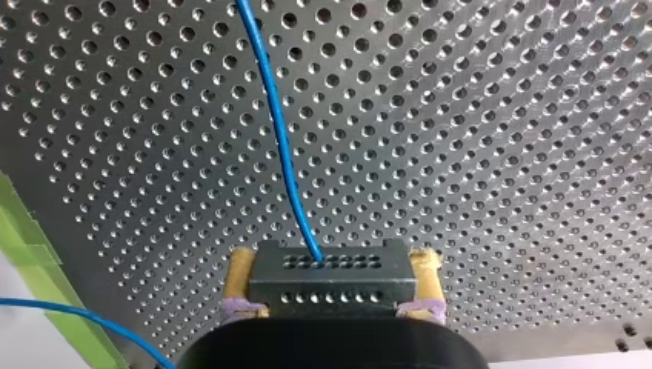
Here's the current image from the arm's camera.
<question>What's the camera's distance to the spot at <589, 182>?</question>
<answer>Looks like 34.6 centimeters.</answer>
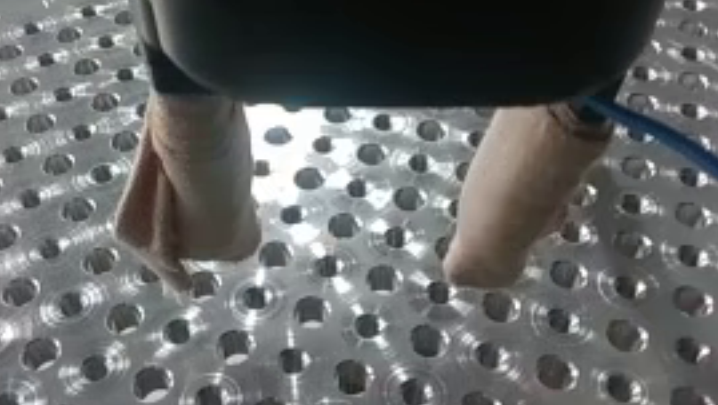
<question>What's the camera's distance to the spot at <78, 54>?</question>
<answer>Looks like 26.1 centimeters.</answer>
